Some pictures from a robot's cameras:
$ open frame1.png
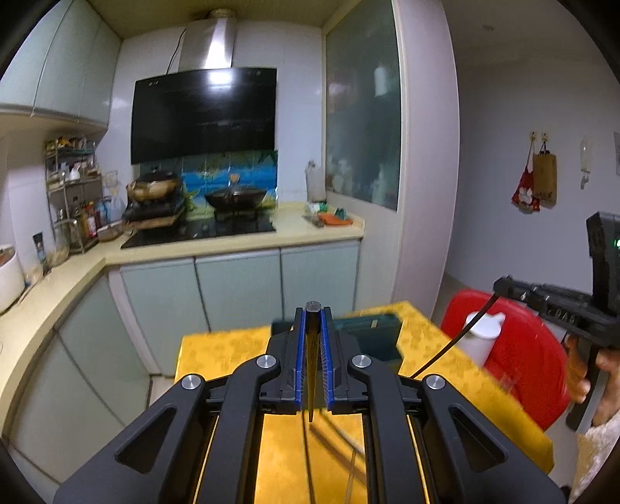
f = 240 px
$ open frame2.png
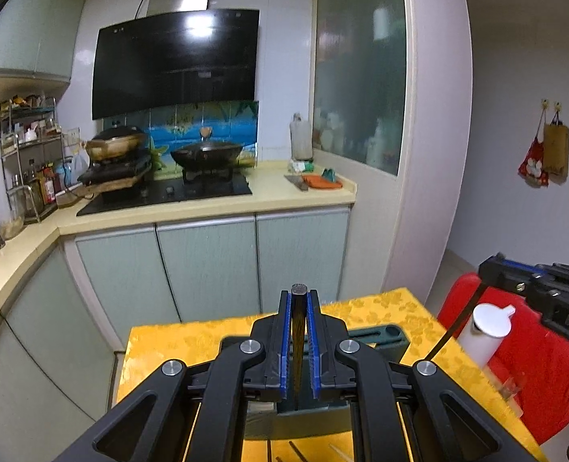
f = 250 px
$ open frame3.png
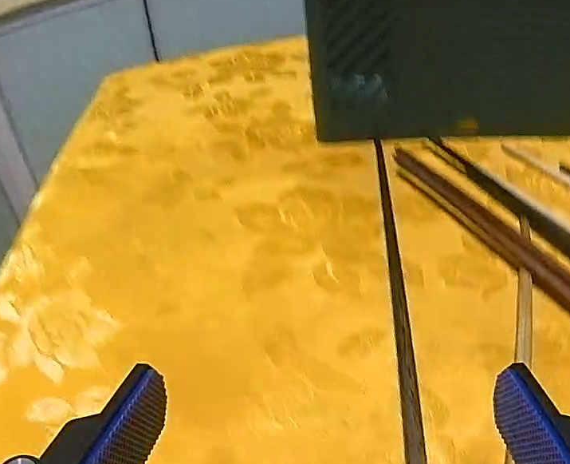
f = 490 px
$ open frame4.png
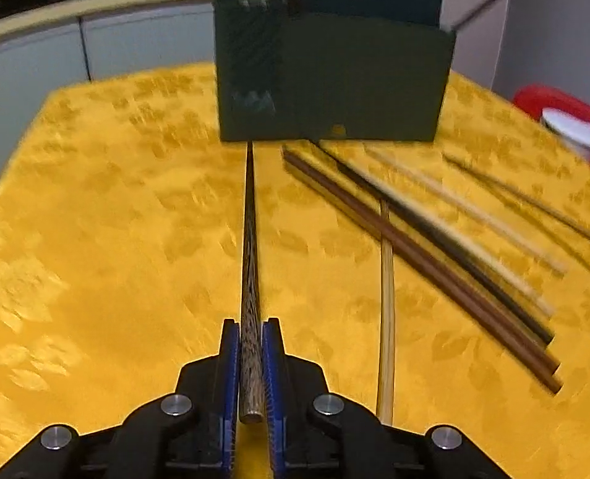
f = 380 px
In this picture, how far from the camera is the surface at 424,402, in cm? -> 15.9 cm, roughly.
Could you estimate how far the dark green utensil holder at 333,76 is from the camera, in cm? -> That's 29.3 cm.
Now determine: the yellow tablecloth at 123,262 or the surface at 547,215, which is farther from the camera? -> The surface at 547,215 is more distant.
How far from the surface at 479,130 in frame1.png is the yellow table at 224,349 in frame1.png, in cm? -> They're about 241.0 cm apart.
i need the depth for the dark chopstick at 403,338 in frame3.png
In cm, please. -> The camera is 19.8 cm from the dark chopstick at 403,338 in frame3.png.
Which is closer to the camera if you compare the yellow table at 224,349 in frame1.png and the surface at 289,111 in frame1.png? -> The yellow table at 224,349 in frame1.png, it seems.
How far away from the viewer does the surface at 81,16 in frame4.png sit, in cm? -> I'd estimate 69.1 cm.
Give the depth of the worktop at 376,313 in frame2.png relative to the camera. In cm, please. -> About 49.9 cm.
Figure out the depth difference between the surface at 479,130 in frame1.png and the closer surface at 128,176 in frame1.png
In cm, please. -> The gap is 42.2 cm.
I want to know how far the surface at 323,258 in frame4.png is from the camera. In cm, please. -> 22.6 cm or so.
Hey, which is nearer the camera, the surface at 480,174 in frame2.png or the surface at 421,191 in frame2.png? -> Pretty sure it's the surface at 421,191 in frame2.png.
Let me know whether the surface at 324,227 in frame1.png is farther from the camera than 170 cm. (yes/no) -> No
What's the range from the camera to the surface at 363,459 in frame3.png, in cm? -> I'd say 15.8 cm.
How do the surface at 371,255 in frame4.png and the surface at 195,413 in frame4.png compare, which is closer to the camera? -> The surface at 195,413 in frame4.png is the nearer one.
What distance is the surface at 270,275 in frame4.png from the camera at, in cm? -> 21.2 cm, roughly.
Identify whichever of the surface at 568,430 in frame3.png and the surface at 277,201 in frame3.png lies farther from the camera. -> The surface at 277,201 in frame3.png.
